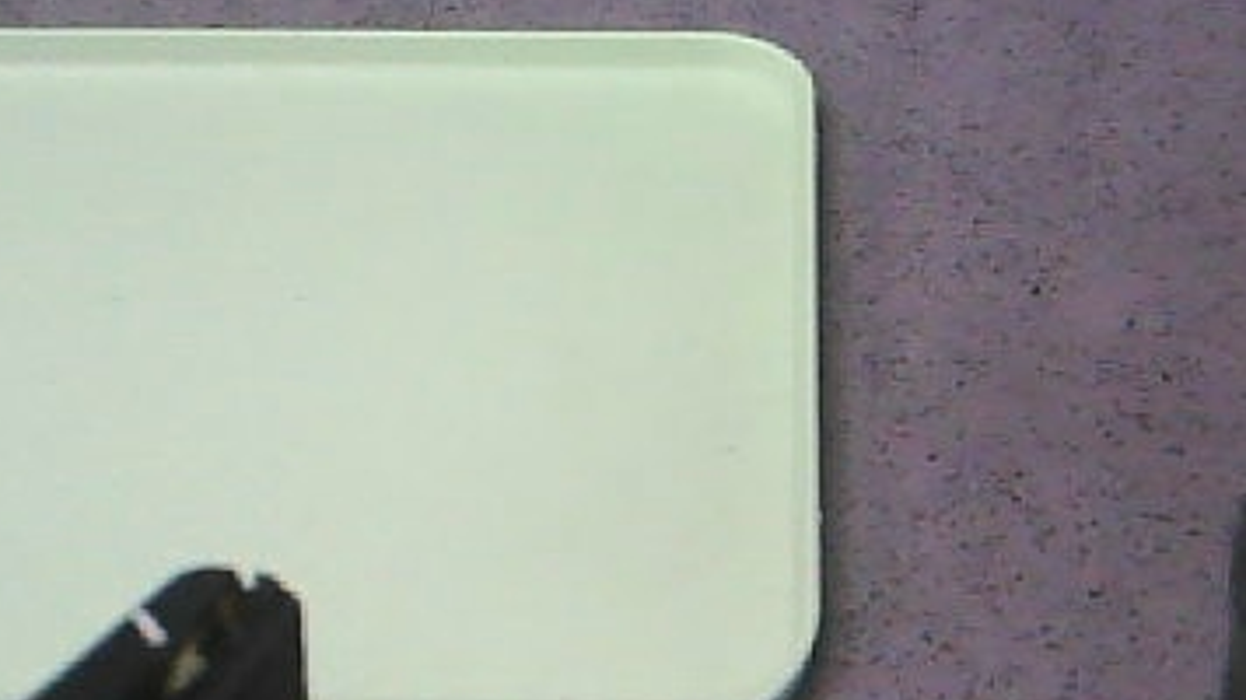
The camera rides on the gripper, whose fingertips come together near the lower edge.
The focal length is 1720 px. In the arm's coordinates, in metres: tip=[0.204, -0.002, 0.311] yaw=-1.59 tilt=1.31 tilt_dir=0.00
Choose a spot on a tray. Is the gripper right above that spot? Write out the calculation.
Tray: pixel (8, 323)
Going straight down, the gripper lands: below the picture
Gap right in the picture: about -0.202 m
Gap up in the picture: about 0.274 m
Picture right, in the arm's axes = (cos(yaw), sin(yaw)) = (cos(-1.59), sin(-1.59)) = (-0.019, -1.000)
Picture up, in the arm's axes = (-sin(yaw), cos(yaw)) = (1.000, -0.019)
Move = gap right * picture right + gap up * picture up = -0.202 * (-0.019, -1.000) + 0.274 * (1.000, -0.019) = (0.278, 0.197) m
Target = tip + move = (0.204, -0.002) + (0.278, 0.197) = (0.482, 0.195) m
Length of the move = sqrt(0.278^2 + 0.197^2) = 0.341 m
Lined up (within 0.02 m)? 0.341 >= 0.02, so no
